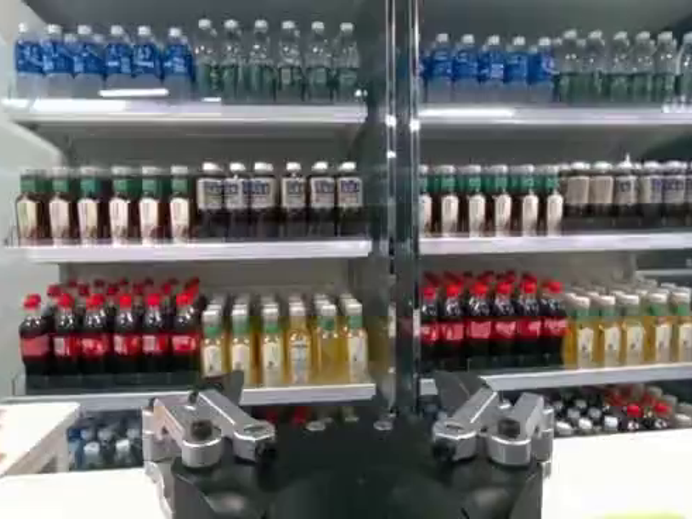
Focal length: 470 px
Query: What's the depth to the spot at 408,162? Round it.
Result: 109 centimetres
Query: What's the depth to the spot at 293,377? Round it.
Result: 115 centimetres
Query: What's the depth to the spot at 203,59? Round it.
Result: 114 centimetres
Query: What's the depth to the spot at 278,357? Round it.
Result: 114 centimetres
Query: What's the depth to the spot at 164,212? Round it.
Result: 112 centimetres
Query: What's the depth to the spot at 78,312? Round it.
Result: 107 centimetres
